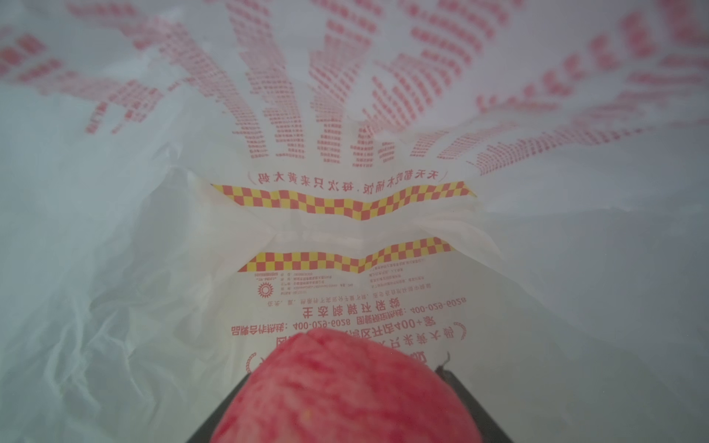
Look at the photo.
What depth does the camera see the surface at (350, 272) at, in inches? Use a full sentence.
The surface at (350, 272) lies at roughly 7.8 inches from the camera.

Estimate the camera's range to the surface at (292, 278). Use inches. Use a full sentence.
Seen from the camera, the surface at (292, 278) lies at a depth of 7.7 inches.

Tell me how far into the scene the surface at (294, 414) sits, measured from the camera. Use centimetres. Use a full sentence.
In camera coordinates, the surface at (294, 414) has a depth of 5.6 centimetres.

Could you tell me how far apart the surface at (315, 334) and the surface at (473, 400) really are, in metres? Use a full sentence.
The Euclidean distance from the surface at (315, 334) to the surface at (473, 400) measures 0.040 metres.

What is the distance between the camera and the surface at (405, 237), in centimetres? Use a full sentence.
The distance from the camera to the surface at (405, 237) is 19.4 centimetres.

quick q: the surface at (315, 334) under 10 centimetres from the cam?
yep

